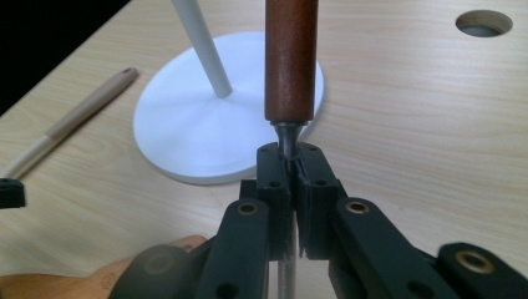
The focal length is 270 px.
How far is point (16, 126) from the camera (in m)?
0.352
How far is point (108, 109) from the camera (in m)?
0.332
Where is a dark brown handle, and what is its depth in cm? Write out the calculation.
Pixel: (290, 14)
Opposite edges: (265, 61), (315, 61)
Size in pixels = 315 − 265 = 50 px
True size ≈ 1.7 cm
Distance = focal length × true size / size in pixels = 270 × 1.7 / 50 = 9.2 cm
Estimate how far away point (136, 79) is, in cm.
35.7
